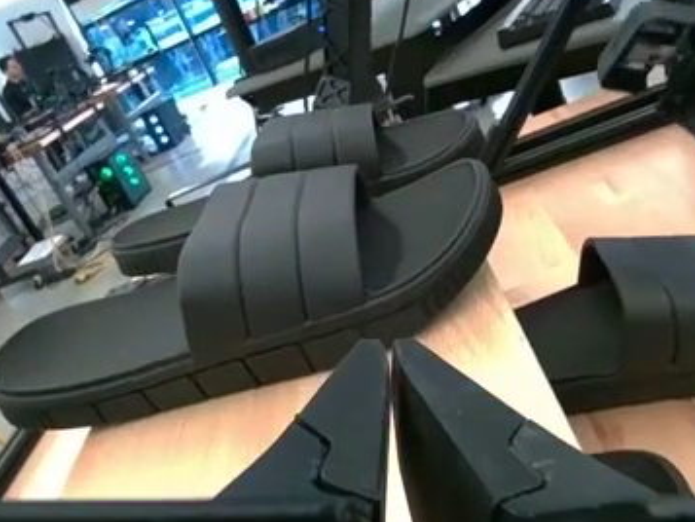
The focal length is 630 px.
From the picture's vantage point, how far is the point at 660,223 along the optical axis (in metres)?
0.527

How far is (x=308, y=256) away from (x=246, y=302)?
3.0 cm

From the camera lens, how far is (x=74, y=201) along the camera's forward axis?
4.280m

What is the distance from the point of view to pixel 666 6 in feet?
1.132

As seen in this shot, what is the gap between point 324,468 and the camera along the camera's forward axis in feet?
0.207

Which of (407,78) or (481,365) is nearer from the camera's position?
(481,365)

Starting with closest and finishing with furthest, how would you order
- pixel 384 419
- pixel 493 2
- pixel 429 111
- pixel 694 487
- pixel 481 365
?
pixel 384 419 → pixel 481 365 → pixel 694 487 → pixel 429 111 → pixel 493 2

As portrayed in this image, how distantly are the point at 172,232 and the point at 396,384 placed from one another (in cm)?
33.9

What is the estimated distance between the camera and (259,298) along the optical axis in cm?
24.5

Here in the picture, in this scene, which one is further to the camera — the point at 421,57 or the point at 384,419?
the point at 421,57

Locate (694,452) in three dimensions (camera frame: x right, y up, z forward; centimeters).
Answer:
(18.0, -10.0, 33.6)

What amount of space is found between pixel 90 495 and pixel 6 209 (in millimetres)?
4504

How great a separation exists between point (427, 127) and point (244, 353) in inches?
8.41

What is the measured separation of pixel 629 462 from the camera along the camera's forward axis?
31.3 cm

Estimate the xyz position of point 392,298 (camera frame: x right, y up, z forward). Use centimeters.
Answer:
(1.7, -1.4, 24.2)

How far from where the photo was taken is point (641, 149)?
65.0 centimetres

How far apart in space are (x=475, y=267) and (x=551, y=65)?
0.504 m

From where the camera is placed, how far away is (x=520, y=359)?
218 millimetres

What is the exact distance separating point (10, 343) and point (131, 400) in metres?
0.095

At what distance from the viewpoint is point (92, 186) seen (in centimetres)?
447.2

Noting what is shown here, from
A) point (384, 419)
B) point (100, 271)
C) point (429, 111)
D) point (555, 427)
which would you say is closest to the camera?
point (384, 419)

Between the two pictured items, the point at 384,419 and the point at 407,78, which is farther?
the point at 407,78

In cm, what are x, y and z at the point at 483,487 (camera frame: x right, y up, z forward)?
(1.3, -2.2, 6.1)
